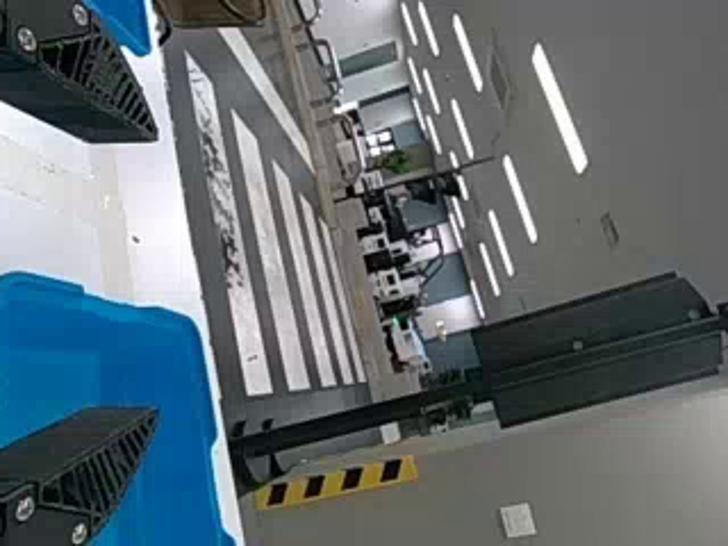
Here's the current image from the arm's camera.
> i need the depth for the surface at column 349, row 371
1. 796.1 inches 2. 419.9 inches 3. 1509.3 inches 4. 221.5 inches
4
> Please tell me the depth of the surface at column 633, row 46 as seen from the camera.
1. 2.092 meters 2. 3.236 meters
2
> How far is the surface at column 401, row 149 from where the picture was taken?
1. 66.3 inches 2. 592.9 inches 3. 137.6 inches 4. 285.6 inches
4
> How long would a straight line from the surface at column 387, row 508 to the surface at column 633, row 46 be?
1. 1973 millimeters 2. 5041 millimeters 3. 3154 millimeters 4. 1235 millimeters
3
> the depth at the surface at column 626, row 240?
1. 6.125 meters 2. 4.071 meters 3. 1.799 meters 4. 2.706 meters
2
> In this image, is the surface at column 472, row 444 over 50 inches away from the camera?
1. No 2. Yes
2
